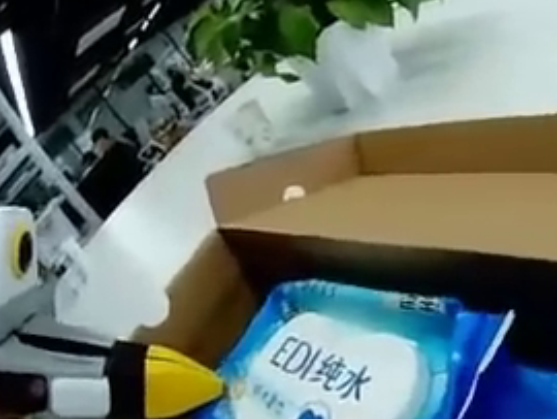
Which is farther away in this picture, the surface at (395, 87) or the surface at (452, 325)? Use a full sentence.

Comparing the surface at (452, 325) and the surface at (395, 87), the more distant object is the surface at (395, 87).

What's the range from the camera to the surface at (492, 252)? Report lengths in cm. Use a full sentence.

Along the camera's viewing axis, the surface at (492, 252) is 13.0 cm out.

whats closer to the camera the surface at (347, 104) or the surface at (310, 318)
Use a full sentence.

In this photo, of the surface at (347, 104) and the surface at (310, 318), the one closer to the camera is the surface at (310, 318).

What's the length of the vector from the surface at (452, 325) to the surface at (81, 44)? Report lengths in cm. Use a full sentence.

The 3D distance between the surface at (452, 325) and the surface at (81, 44) comes to 648.9 cm.

